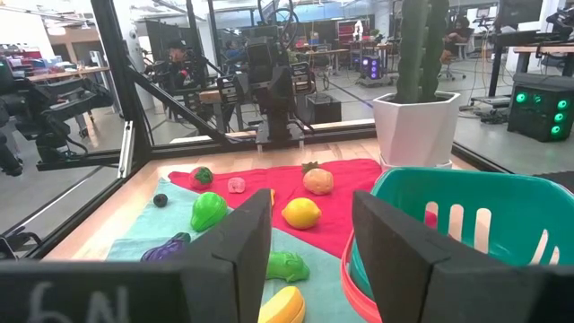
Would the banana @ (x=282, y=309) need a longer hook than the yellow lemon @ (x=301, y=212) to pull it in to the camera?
no
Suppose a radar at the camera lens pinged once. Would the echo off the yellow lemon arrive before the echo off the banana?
no
